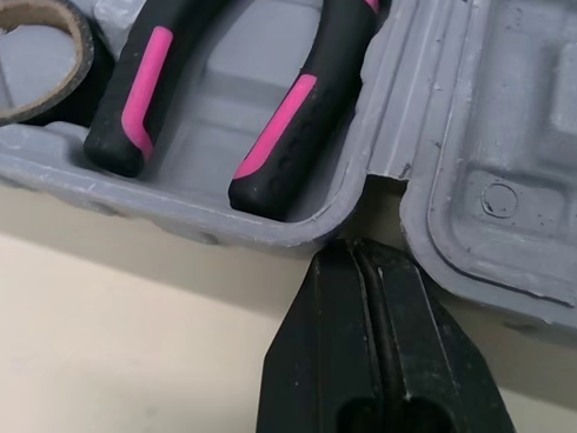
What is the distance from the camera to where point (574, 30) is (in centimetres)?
10.4

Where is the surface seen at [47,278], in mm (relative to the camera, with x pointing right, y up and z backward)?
(-59, -15, -117)

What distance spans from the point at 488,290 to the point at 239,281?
5.6cm

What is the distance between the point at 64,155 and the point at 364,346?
0.233 ft

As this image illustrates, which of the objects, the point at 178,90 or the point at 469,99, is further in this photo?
the point at 178,90

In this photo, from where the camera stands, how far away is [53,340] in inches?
4.40

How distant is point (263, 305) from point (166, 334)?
24 mm

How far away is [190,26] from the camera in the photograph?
4.20 inches

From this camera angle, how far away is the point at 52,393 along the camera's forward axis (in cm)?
10.8

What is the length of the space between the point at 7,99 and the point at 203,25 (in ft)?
0.17

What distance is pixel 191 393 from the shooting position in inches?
4.10

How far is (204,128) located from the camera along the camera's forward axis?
0.374ft

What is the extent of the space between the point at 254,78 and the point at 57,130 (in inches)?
1.83

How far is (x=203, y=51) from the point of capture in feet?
0.38

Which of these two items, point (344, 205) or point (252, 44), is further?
point (252, 44)

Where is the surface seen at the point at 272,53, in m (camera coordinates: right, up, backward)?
(-0.004, 0.041, -0.117)

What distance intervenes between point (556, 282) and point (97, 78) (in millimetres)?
106

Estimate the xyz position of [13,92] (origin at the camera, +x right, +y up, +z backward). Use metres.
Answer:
(-0.067, 0.030, -0.114)

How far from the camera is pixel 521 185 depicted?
0.09 meters

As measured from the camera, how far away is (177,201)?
8.9 cm
